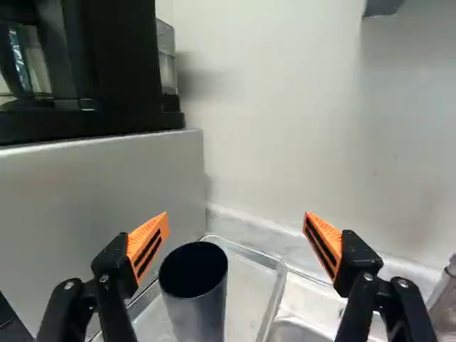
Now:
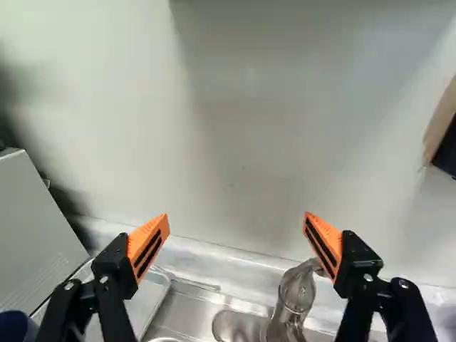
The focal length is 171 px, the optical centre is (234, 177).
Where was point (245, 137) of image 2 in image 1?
[402, 126]
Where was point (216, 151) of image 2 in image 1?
[366, 139]
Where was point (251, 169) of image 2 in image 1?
[400, 157]
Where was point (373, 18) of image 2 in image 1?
out of view
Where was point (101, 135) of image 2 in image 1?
[253, 126]
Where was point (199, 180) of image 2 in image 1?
[337, 167]
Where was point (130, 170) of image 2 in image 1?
[267, 156]
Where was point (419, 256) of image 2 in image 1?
out of view
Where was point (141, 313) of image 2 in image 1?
[260, 288]
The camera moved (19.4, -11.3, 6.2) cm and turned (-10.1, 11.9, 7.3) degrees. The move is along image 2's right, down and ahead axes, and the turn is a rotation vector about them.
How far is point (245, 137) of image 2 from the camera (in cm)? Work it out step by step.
Match in image 1: (402, 126)
Lens distortion: small
Without the rotation = (402, 126) rotated by (10.1, -11.9, -7.3) degrees = (344, 85)
Parallax in x = 344 − 245 = 99 px
Pixels from centre = 344 − 234 = 110 px
Depth = (focal length × move right − pixels from centre × move ahead) / parallax = (171 × 19.4 − 110 × 6.2) / 99 = (3317.4 − 682) / 99 = 2635.4 / 99 = 26.6 cm
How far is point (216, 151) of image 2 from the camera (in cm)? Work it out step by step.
Match in image 1: (366, 139)
Lens distortion: small
Without the rotation = (366, 139) rotated by (10.1, -11.9, -7.3) degrees = (315, 99)
Parallax in x = 315 − 216 = 99 px
Pixels from centre = 315 − 234 = 81 px
Depth = (focal length × move right − pixels from centre × move ahead) / parallax = (171 × 19.4 − 81 × 6.2) / 99 = (3317.4 − 502.2) / 99 = 2815.2 / 99 = 28.4 cm
